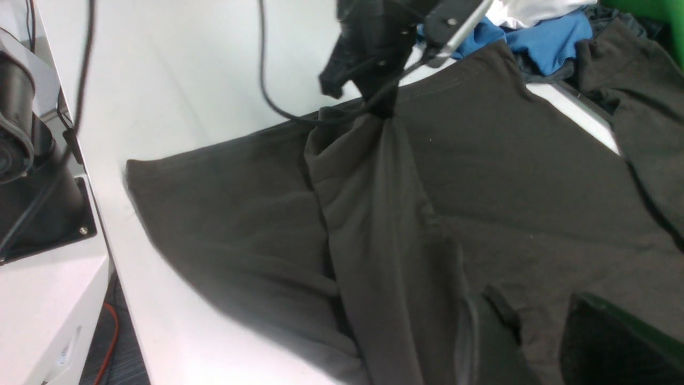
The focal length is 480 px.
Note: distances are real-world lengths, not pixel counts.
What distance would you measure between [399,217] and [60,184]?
1.003 ft

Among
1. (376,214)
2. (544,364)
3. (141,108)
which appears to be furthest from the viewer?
(141,108)

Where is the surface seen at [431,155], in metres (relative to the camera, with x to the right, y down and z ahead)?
(0.089, -0.051, 0.538)

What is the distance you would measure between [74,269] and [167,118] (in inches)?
7.96

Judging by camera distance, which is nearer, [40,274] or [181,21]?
[40,274]

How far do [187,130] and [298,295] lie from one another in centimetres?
24.9

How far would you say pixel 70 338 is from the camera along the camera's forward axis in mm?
429

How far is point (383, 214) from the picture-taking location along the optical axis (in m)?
0.48

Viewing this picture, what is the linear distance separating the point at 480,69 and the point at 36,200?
1.715 ft

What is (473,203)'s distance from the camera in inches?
19.52

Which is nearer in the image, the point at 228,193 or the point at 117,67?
the point at 228,193

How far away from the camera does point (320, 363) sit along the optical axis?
1.237 ft

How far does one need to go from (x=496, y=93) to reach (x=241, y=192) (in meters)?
0.35

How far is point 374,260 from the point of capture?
0.44m

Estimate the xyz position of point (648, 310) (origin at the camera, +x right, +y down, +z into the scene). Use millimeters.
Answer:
(259, 95, 426)

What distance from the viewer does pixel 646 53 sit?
613mm

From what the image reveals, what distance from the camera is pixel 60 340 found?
1.356 feet

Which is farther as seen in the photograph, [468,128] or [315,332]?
[468,128]

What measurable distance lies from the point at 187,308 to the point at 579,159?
44.0 centimetres

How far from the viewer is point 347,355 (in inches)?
14.99

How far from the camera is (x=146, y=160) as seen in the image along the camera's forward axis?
0.51m

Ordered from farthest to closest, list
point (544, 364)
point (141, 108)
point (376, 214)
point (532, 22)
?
1. point (532, 22)
2. point (141, 108)
3. point (376, 214)
4. point (544, 364)

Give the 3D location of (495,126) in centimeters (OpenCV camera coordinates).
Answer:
(17.1, -8.9, 57.7)
